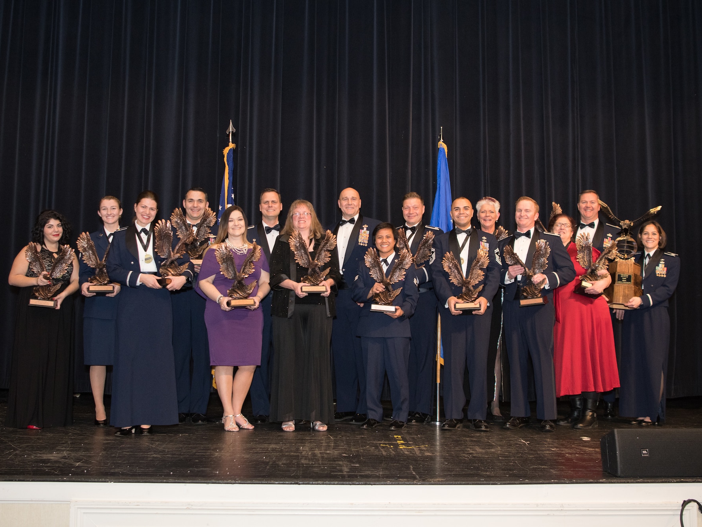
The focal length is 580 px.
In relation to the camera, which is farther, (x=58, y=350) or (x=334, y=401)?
(x=334, y=401)

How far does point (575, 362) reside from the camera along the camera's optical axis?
479 cm

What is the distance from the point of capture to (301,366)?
4.41 meters

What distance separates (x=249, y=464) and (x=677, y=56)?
7068mm

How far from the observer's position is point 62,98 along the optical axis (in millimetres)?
6912

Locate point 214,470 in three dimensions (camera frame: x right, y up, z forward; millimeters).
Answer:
(-738, -1121, 3129)

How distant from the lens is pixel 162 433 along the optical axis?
166 inches

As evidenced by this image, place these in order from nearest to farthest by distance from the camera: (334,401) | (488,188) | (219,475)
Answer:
1. (219,475)
2. (334,401)
3. (488,188)

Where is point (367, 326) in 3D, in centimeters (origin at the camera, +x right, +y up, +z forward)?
(13, -50, 456)

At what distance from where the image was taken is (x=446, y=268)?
4514 millimetres

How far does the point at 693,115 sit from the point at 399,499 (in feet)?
21.1

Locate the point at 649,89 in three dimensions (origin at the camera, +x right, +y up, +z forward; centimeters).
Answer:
(365, 213, 709)

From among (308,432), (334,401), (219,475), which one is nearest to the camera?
(219,475)

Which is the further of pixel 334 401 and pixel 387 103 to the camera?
pixel 387 103

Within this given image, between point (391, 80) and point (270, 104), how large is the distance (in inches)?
58.5

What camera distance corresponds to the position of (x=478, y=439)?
409cm

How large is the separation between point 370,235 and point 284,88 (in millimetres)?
2871

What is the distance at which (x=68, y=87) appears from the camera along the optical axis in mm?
6939

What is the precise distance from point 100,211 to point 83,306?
2137 mm

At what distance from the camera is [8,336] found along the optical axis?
6.59 metres

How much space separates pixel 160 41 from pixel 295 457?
5.54 meters

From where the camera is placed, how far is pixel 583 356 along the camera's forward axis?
15.8 ft

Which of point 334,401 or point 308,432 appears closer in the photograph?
point 308,432
